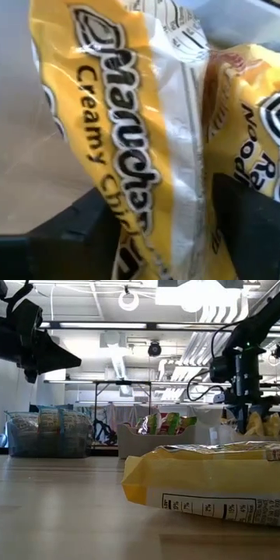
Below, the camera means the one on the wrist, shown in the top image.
how far r the fingers from the upright yellow Maruchan packet @ (128,140)
[cm] A rough figure will do. Approx. 5 centimeters
